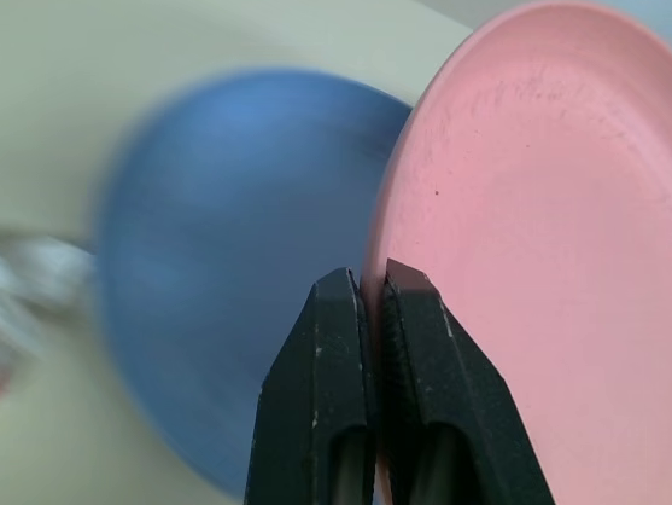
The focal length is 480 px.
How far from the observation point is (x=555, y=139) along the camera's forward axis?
0.538 feet

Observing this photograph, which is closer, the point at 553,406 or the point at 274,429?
the point at 274,429

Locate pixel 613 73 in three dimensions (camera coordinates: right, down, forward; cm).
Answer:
(10.1, -6.5, 17.6)

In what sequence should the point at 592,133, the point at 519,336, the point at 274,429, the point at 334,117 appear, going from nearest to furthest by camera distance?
the point at 274,429 → the point at 519,336 → the point at 592,133 → the point at 334,117

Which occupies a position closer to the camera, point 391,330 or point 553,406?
point 391,330

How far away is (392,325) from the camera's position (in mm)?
75

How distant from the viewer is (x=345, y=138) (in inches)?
9.78

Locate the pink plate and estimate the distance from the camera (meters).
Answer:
[561,243], 0.156 meters

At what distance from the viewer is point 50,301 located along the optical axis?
0.148 m

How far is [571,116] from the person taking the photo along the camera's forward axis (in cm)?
16.9

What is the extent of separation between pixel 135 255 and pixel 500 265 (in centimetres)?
12.4

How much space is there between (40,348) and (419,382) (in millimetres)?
128

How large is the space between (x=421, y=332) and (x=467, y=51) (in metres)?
0.083

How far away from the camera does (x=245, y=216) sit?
20.0cm

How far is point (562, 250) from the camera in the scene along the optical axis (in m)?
0.155

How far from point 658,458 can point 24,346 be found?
0.206m

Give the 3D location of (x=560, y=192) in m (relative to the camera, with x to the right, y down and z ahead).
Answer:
(0.075, -0.020, 0.162)

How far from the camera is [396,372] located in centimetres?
7.0
